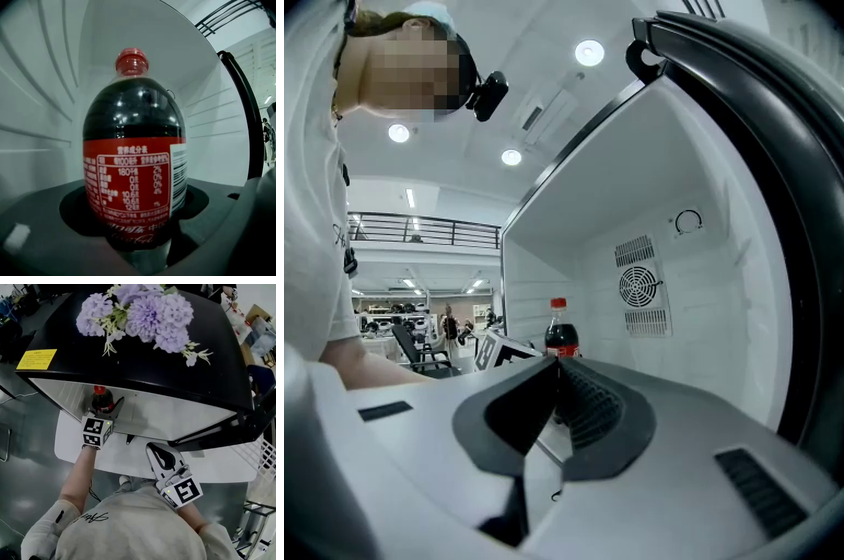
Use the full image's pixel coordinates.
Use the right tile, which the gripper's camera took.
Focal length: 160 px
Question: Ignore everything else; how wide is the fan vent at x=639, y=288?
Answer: I'd say 8.2 cm.

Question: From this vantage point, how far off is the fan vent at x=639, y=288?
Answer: It's 31.9 cm away.

